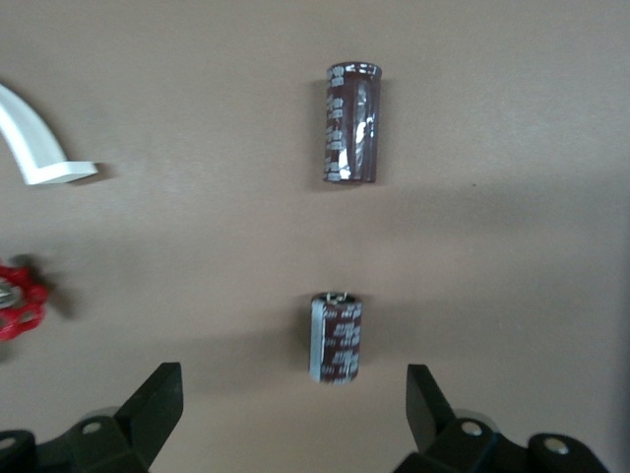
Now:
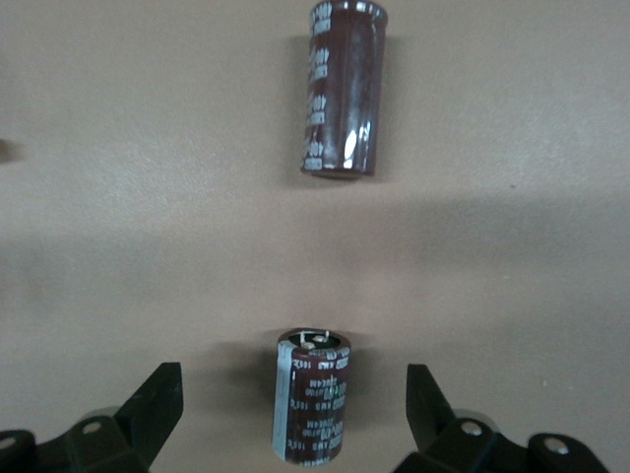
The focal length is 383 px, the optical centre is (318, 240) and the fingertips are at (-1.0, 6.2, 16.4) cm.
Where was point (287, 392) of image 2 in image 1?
[319, 334]
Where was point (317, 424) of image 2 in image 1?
[342, 355]
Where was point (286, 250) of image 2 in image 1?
[313, 236]
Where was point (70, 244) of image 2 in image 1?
[153, 238]
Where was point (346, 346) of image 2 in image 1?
[360, 301]
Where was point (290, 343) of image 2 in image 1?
[321, 300]
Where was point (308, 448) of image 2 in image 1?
[336, 372]
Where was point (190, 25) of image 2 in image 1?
[238, 74]
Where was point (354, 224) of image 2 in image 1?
[362, 215]
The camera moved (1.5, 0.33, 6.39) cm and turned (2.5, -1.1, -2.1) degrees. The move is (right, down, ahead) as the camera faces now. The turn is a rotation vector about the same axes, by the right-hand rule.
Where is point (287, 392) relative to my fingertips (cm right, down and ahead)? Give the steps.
Match in image 1: (319, 334)
Lens distortion: small
Corrected for the turn = (319, 334) rotated by (-2.5, 1.1, 2.1) degrees = (323, 352)
Parallax in y = 352 - 392 = -40 px
Pixels from centre = 352 - 240 = 112 px
Depth = (focal length · move down - pixels from centre · move ahead) / parallax = (383 · 0.33 - 112 · 6.39) / (-40) = (126.39 - 715.68) / (-40) = -589.29 / (-40) = 14.7 cm
Right of the camera = (x - centre x) · depth / focal length = (287 - 318) · 14.7 / 383 = -1.2 cm
Down from the camera = (y - centre y) · depth / focal length = (392 - 240) · 14.7 / 383 = 5.8 cm
From the fingertips = (right, down, depth) - fingertips = (-1.2, 5.8, 14.7) - (-1.0, 6.2, 16.4) = (-0.2, -0.4, -1.7) cm
Between the fingers? yes
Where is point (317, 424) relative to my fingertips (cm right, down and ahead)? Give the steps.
Match in image 1: (342, 355)
Lens distortion: small
Corrected for the turn = (342, 355) rotated by (-2.5, 1.1, 2.1) degrees = (345, 375)
Parallax in y = 375 - 424 = -49 px
Pixels from centre = 375 - 240 = 135 px
Depth = (focal length · move down - pixels from centre · move ahead) / parallax = (383 · 0.33 - 135 · 6.39) / (-49) = (126.39 - 862.65) / (-49) = -736.26 / (-49) = 15.0 cm
Right of the camera = (x - centre x) · depth / focal length = (317 - 318) · 15.0 / 383 = 0.0 cm
Down from the camera = (y - centre y) · depth / focal length = (424 - 240) · 15.0 / 383 = 7.2 cm
From the fingertips = (right, down, depth) - fingertips = (0.0, 7.2, 15.0) - (-1.0, 6.2, 16.4) = (1.0, 1.0, -1.4) cm
Between the fingers? yes
